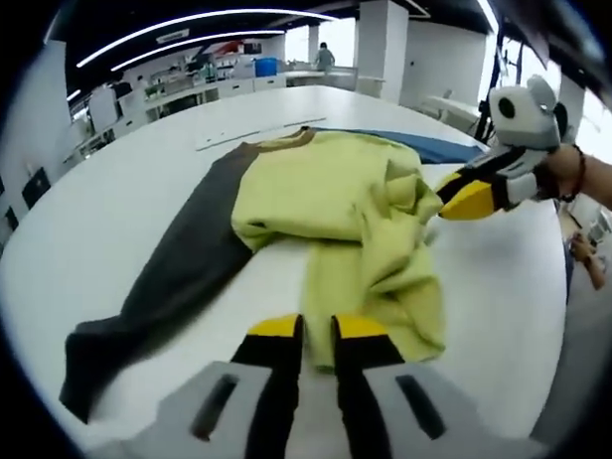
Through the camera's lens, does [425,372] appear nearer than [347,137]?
Yes

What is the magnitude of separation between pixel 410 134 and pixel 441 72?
16.228ft

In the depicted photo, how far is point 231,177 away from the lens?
0.234 m

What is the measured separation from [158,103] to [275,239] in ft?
7.939

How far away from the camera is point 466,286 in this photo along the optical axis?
135mm

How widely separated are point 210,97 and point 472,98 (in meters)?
4.830

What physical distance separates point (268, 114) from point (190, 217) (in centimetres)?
40.4

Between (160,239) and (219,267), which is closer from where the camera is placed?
(219,267)

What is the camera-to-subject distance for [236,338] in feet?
0.381

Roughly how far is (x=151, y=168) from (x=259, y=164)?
0.747 ft

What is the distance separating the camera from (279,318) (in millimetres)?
108

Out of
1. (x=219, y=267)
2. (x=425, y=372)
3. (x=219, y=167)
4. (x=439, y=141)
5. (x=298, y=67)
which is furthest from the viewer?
(x=298, y=67)

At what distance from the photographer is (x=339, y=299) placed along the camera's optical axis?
133mm

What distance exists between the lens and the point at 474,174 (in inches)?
5.97

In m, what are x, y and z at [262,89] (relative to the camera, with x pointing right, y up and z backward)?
(-0.497, 1.553, -1.931)

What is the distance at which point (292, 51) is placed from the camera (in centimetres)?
466.0

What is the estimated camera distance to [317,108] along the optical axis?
1.682 feet

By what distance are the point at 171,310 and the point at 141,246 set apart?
10.0cm

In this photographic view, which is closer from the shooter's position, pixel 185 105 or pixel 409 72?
pixel 185 105

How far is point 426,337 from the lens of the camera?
0.105 metres

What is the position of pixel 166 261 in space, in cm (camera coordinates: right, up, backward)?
(-11.3, -2.6, -14.0)

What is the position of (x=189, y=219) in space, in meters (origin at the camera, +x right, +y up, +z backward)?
(-0.112, 0.010, -0.178)

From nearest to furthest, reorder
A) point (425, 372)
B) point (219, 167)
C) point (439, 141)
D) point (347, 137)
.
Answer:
point (425, 372)
point (219, 167)
point (347, 137)
point (439, 141)
